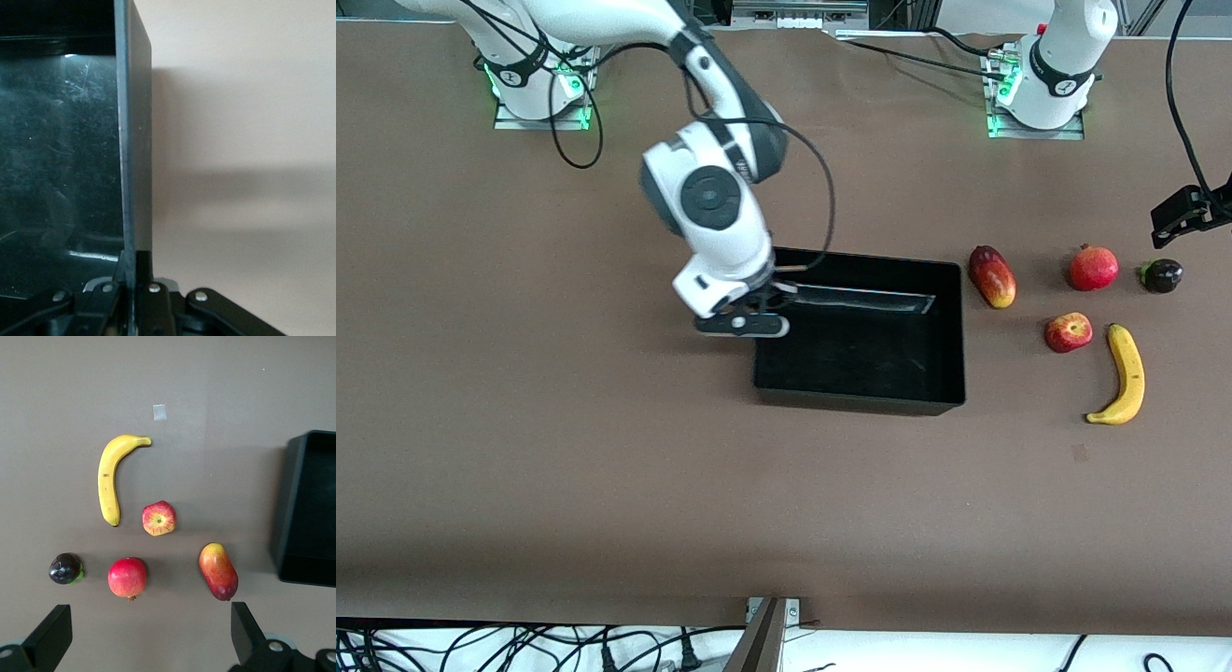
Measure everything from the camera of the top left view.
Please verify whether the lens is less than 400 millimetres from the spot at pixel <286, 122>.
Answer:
yes
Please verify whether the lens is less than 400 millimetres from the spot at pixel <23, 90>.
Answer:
yes
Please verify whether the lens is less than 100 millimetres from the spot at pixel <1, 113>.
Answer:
no
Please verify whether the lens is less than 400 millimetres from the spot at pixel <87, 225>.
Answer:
yes
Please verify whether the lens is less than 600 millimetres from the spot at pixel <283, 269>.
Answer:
yes
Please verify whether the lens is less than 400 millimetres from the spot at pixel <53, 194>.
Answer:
yes
